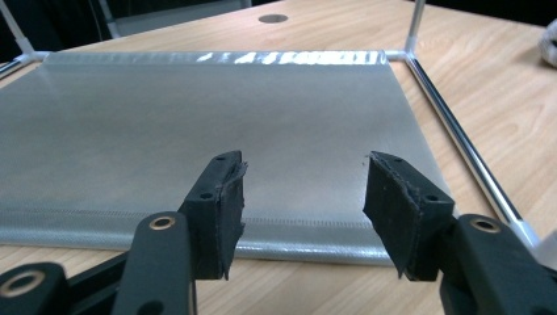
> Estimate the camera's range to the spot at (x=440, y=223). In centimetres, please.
Approx. 7.2 centimetres.
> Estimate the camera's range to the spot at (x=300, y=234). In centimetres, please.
Approx. 16.6 centimetres.
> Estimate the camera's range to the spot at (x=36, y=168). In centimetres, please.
Approx. 21.6 centimetres.
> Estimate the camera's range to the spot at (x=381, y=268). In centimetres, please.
Approx. 14.9 centimetres.
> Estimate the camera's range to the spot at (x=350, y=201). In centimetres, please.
Approx. 18.3 centimetres.
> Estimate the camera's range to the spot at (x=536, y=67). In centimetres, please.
Approx. 31.3 centimetres.
